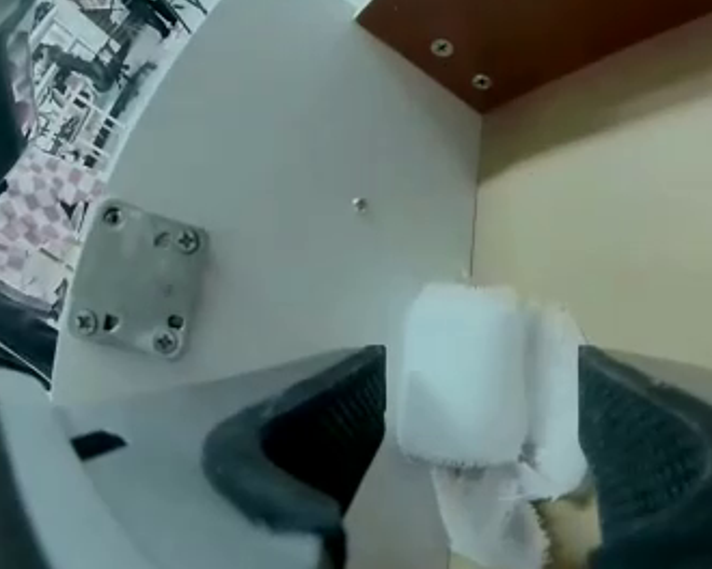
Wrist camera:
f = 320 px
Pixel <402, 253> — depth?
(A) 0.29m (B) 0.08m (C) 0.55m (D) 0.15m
(D)
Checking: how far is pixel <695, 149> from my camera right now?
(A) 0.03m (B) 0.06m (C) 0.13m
(B)
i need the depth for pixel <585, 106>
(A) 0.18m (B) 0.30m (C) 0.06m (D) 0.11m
(D)
